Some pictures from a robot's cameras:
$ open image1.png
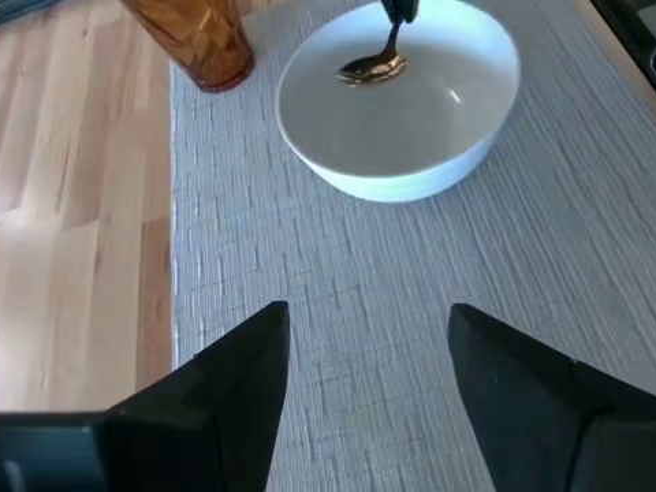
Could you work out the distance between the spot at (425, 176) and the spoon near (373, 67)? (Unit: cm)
~13 cm

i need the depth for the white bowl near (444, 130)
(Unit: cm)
~33 cm

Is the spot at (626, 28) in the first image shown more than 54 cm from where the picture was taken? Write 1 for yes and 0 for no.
0

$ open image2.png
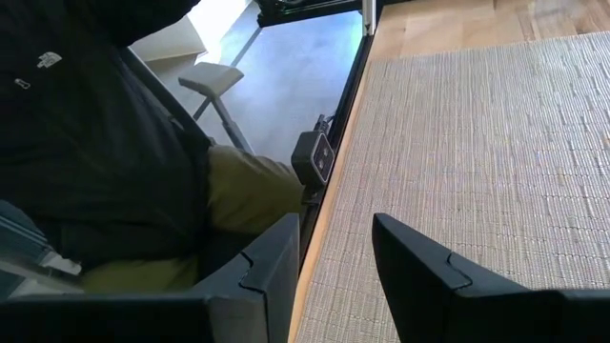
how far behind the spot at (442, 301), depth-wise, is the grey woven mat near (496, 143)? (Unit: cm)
~26 cm

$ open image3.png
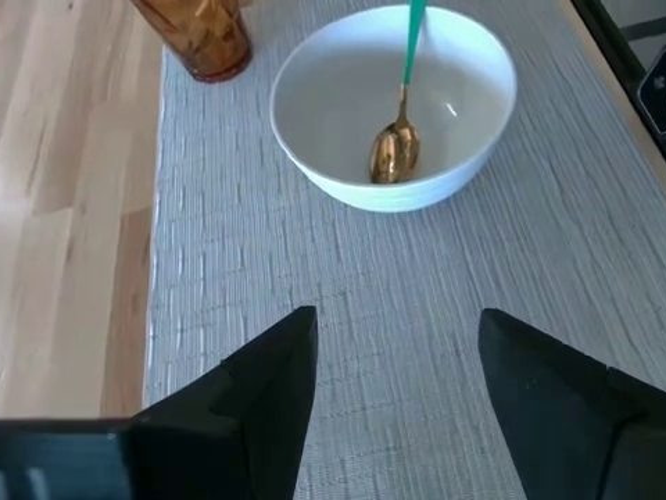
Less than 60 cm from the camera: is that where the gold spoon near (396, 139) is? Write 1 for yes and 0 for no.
1

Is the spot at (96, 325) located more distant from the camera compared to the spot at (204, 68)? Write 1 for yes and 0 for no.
0

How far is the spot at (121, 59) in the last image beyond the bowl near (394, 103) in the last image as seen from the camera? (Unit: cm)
~10 cm

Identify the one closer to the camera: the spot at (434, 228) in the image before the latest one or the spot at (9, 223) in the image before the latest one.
The spot at (434, 228) in the image before the latest one

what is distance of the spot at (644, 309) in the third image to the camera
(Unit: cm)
~25 cm

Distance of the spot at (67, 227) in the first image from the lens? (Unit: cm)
~40 cm

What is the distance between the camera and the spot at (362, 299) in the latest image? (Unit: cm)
~30 cm

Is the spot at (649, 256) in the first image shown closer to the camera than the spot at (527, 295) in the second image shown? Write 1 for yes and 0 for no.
0

